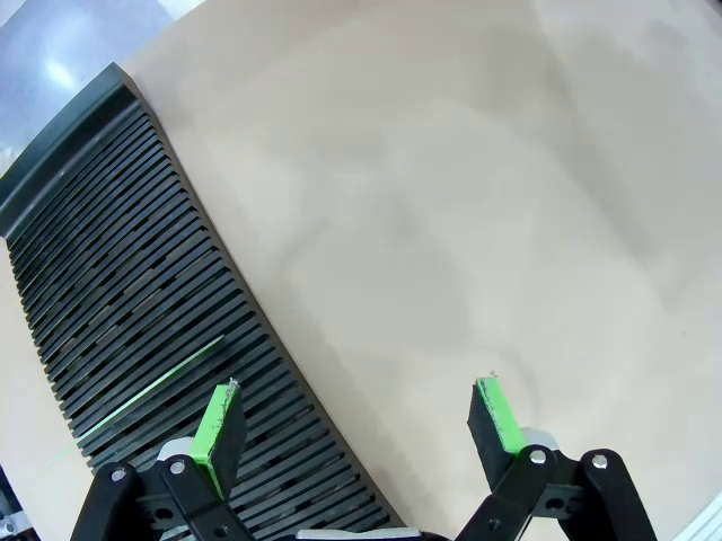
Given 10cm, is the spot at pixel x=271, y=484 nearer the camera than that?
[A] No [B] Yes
[A]
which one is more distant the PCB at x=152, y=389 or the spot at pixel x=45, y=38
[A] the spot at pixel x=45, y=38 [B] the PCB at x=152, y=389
[A]
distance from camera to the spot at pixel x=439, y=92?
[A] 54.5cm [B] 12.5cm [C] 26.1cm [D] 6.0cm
[C]
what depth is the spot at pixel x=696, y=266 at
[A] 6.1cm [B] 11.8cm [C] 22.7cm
[C]
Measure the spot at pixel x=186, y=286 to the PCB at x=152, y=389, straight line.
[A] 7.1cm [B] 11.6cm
[A]
